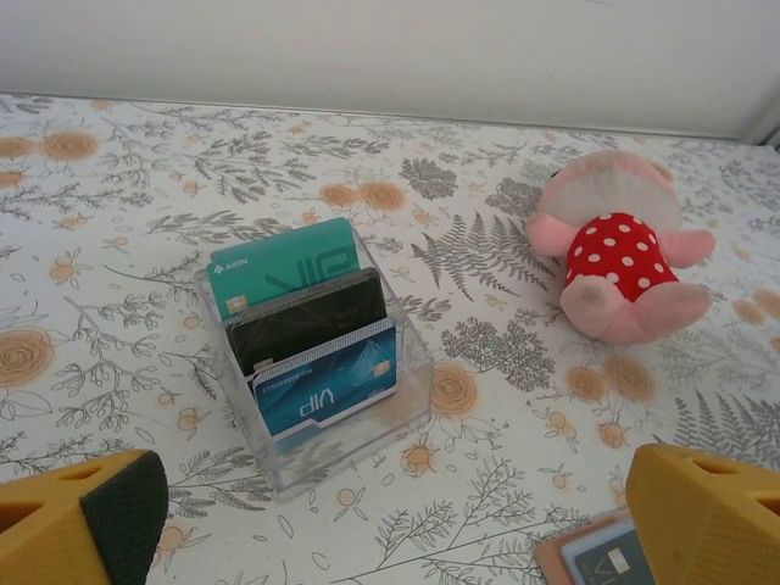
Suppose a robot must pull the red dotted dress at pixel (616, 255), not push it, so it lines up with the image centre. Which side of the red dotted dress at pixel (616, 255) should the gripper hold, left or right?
left
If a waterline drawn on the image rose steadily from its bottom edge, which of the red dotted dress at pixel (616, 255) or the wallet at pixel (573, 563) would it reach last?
the red dotted dress
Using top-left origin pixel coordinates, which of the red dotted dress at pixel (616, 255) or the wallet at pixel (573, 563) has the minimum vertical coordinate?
the red dotted dress
